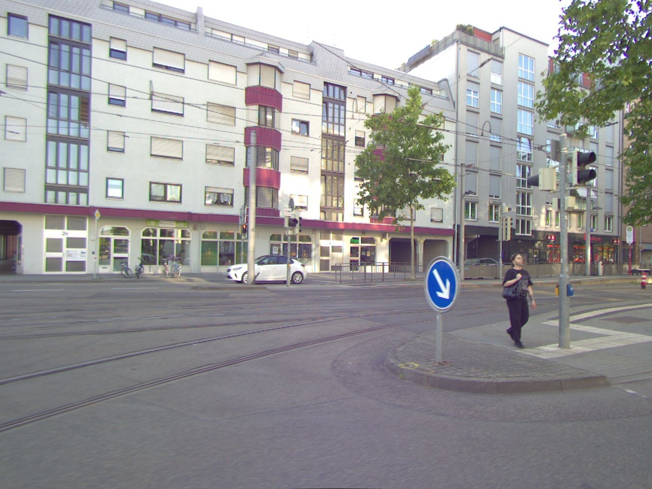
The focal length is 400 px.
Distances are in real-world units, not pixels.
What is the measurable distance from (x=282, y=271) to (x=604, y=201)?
157ft

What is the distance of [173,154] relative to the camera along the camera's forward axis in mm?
26756

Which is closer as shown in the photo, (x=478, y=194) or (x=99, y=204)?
(x=99, y=204)

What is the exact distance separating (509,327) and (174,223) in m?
24.0

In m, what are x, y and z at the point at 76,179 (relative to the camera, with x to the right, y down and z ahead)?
(-14.77, -3.69, 24.32)

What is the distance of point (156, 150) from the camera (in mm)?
26241

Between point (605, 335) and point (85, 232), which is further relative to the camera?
point (85, 232)

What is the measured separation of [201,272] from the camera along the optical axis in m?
24.9

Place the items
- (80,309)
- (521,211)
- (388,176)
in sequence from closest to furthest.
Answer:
1. (80,309)
2. (388,176)
3. (521,211)

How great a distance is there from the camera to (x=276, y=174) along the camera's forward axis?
97.2 ft

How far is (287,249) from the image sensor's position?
33983mm

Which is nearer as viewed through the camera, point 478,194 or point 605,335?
point 605,335

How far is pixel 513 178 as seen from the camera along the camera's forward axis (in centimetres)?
4152

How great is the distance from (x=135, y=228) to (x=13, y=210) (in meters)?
6.09

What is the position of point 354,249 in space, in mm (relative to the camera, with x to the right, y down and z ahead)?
(2390, 363, 32945)

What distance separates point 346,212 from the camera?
107 ft

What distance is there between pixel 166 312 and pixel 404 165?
14460 mm

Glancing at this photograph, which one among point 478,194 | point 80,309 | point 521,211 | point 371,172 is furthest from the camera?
point 521,211

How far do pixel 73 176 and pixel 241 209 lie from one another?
32.5 ft

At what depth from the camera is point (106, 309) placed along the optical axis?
30.7 ft

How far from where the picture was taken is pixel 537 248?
4360 centimetres

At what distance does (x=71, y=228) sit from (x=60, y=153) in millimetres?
7179

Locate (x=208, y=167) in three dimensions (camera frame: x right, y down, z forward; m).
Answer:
(-8.01, -5.04, 27.61)
